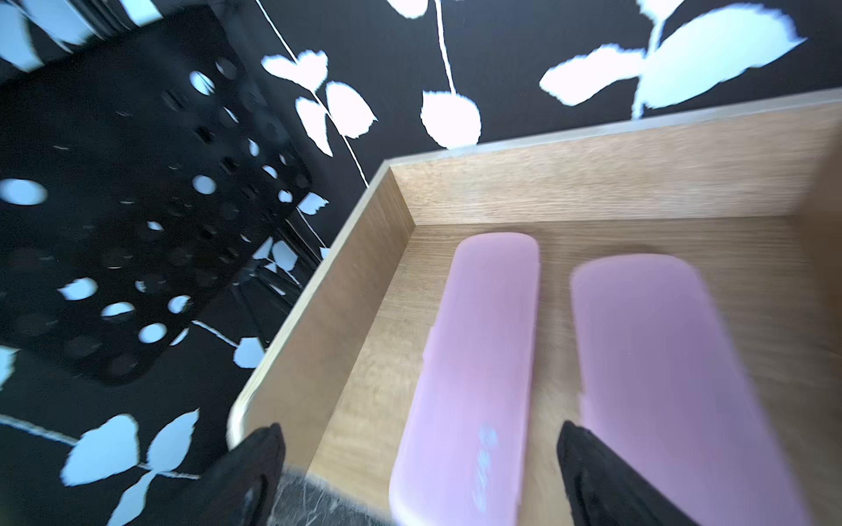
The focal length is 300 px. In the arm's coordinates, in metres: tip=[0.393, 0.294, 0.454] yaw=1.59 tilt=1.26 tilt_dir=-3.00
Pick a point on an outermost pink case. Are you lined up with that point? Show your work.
Outermost pink case: at (457, 472)
Going straight down, the gripper lands at: (490, 498)
Offset right in the image ~ -0.018 m
Offset up in the image ~ 0.013 m
Image right, in the arm's axes = (cos(yaw), sin(yaw)) = (cos(1.59), sin(1.59)) = (-0.019, 1.000)
Image up, in the arm's axes = (-sin(yaw), cos(yaw)) = (-1.000, -0.019)
Move = offset right * image right + offset up * image up = -0.018 * (-0.019, 1.000) + 0.013 * (-1.000, -0.019) = (-0.013, -0.018) m
New position = tip + move = (0.393, 0.294) + (-0.013, -0.018) = (0.380, 0.276) m
Length of the move = sqrt((-0.013)**2 + (-0.018)**2) = 0.022 m
Lined up (within 0.02 m)? 0.022 >= 0.02, so no
